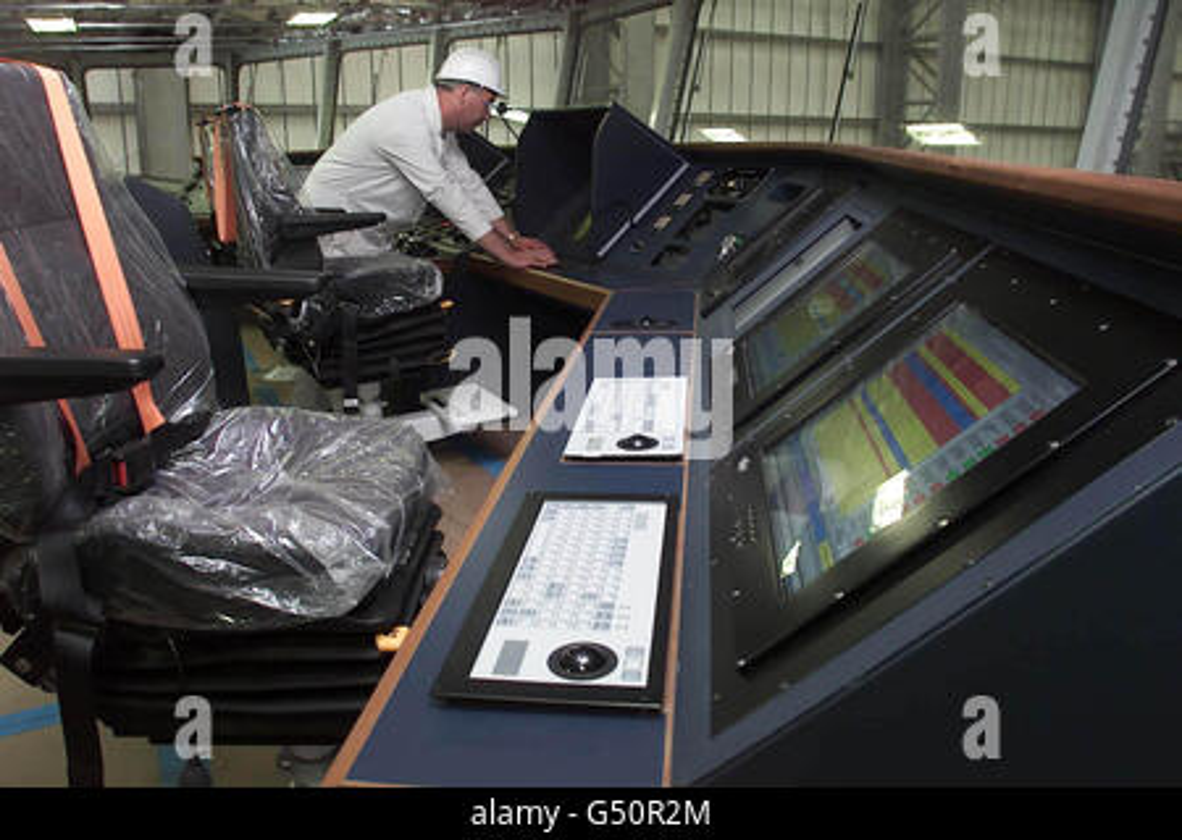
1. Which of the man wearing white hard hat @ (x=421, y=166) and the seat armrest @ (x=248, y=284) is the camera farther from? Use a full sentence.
When the man wearing white hard hat @ (x=421, y=166) and the seat armrest @ (x=248, y=284) are compared by camera distance, the farther is the man wearing white hard hat.
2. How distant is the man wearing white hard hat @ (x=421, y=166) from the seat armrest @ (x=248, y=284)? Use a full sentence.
A straight line from the seat armrest @ (x=248, y=284) to the man wearing white hard hat @ (x=421, y=166) would be 1.84 m long.
